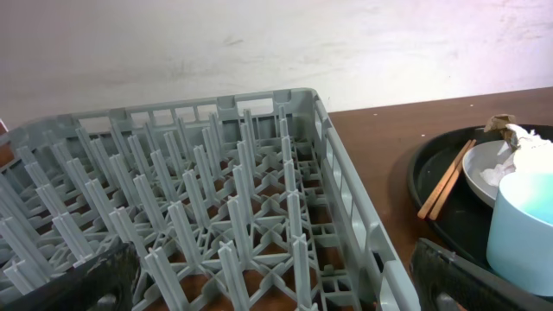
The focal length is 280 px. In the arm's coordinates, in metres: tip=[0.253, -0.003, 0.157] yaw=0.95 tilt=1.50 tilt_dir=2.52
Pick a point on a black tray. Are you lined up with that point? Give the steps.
Black tray: at (461, 224)
Where the gripper would land if lowered vertically: below the image
Error right in the image ≈ 0.193 m
Error up in the image ≈ 0.166 m
Image right, in the arm's axes = (cos(yaw), sin(yaw)) = (cos(0.95), sin(0.95)) = (0.582, 0.813)
Image up, in the arm's axes = (-sin(yaw), cos(yaw)) = (-0.813, 0.582)
Move = error right × image right + error up × image up = 0.193 × (0.582, 0.813) + 0.166 × (-0.813, 0.582) = (-0.023, 0.254) m
Target = tip + move = (0.253, -0.003) + (-0.023, 0.254) = (0.230, 0.251) m
Length of the move = √((-0.023)² + 0.254²) = 0.255 m
Lined up (within 0.02 m)? 0.255 ≥ 0.02, so no
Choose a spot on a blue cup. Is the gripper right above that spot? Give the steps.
Blue cup: at (519, 253)
Where the gripper would land if lowered vertically: below the image
Error right in the image ≈ 0.185 m
Error up in the image ≈ 0.088 m
Image right, in the arm's axes = (cos(yaw), sin(yaw)) = (cos(0.95), sin(0.95)) = (0.582, 0.813)
Image up, in the arm's axes = (-sin(yaw), cos(yaw)) = (-0.813, 0.582)
Move = error right × image right + error up × image up = 0.185 × (0.582, 0.813) + 0.088 × (-0.813, 0.582) = (0.036, 0.202) m
Target = tip + move = (0.253, -0.003) + (0.036, 0.202) = (0.289, 0.199) m
Length of the move = √(0.036² + 0.202²) = 0.205 m
Lined up (within 0.02 m)? 0.205 ≥ 0.02, so no
